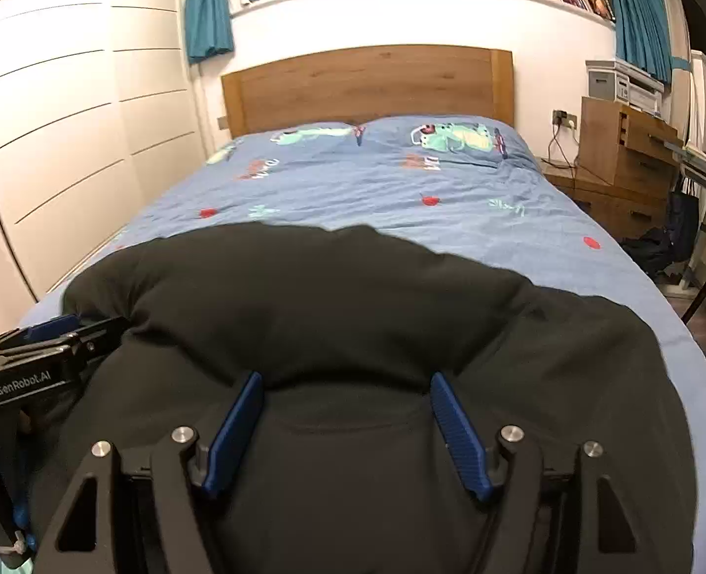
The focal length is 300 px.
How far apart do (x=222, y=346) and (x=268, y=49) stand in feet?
5.724

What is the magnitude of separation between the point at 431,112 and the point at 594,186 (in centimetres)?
85.0

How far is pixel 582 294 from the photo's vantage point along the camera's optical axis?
31.8 centimetres

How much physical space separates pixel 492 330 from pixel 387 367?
0.053 m

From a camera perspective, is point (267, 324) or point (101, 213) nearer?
point (267, 324)

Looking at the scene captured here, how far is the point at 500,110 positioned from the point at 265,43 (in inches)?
49.87

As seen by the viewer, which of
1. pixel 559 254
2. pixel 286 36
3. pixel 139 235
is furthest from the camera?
pixel 286 36

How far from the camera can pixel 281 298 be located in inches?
5.00

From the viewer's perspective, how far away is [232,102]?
1377 millimetres

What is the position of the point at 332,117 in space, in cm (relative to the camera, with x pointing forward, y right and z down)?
(136.9, -10.2, -85.7)

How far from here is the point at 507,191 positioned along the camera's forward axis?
627 mm

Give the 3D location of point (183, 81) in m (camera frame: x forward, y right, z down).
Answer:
(1.272, -0.987, -1.214)

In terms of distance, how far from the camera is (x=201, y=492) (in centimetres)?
5.6

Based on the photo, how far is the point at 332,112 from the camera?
135.3cm

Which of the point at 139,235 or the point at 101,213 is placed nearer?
the point at 139,235

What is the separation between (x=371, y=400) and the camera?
0.115 m

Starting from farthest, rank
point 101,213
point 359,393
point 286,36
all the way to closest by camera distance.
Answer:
point 286,36
point 101,213
point 359,393

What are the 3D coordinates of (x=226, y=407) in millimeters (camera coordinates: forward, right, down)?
(86, -40, 38)

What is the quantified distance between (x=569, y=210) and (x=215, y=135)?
6.073 feet

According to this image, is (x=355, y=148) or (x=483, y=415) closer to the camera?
(x=483, y=415)

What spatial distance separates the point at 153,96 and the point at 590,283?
1.828 meters

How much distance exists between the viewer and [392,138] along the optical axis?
3.218 ft

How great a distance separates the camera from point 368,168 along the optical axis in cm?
80.5
